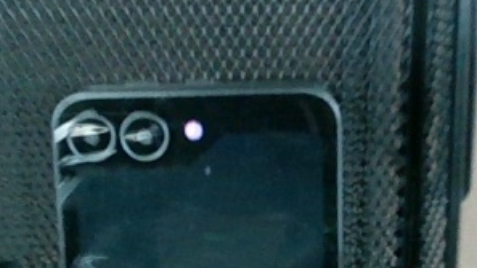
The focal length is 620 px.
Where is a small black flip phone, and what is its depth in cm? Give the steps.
Pixel: (199, 236)
Edge pixels: (61, 244), (337, 237)
Size in the image = sqrt((337 - 61)**2 + (244 - 237)**2) = 276 px
True size ~ 7.0 cm
Distance = focal length * true size / size in the image = 620 * 7.0 / 276 = 15.7 cm
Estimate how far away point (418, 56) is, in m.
0.161
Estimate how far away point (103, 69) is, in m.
0.290
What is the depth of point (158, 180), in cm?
15.5
